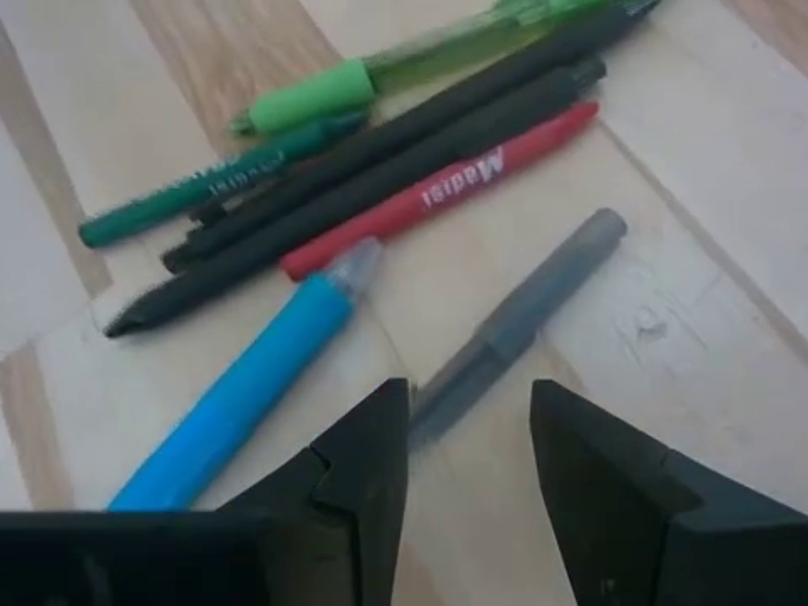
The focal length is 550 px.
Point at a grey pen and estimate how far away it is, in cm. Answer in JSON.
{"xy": [519, 325], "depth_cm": 12.6}
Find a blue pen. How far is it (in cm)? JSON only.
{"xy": [243, 409], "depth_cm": 12.6}
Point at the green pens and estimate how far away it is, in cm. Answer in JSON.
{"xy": [382, 76], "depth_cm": 15.2}
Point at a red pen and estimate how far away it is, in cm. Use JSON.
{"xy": [443, 191], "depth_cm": 13.7}
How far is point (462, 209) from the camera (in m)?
0.14
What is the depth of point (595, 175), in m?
0.13
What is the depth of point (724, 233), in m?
0.12
